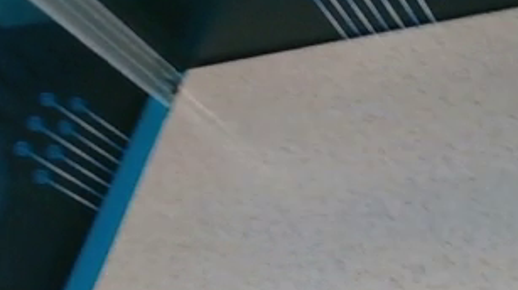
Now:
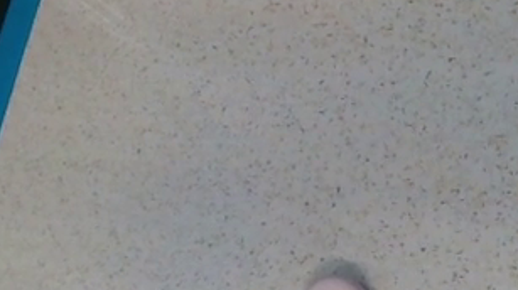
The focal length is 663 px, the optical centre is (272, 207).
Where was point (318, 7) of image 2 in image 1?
[408, 118]
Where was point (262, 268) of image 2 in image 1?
out of view
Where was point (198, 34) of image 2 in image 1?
[303, 140]
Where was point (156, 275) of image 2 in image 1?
out of view
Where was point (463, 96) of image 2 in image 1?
out of view
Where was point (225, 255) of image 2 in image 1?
out of view
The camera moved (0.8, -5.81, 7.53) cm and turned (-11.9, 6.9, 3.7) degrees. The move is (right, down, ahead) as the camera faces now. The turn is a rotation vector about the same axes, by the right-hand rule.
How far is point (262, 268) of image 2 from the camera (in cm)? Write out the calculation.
In image 1: out of view, so can't triangulate
Depth by eye ≈ 49.9 cm
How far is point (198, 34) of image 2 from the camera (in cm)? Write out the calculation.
In image 1: (303, 140)
Lens distortion: small
Without the rotation = (303, 140) rotated by (11.9, -6.9, -3.7) degrees = (213, -4)
Shift in y = -4 − 34 = -38 px
Pixels from centre = -4 − 207 = -211 px
Depth = (focal length × move down − pixels from centre × move ahead) ÷ shift = (663 × (-5.81) − (-211) × 7.53) ÷ (-38) = (-3852.03 − (-1588.83)) ÷ (-38) = -2263.2 ÷ (-38) = 59.6 cm
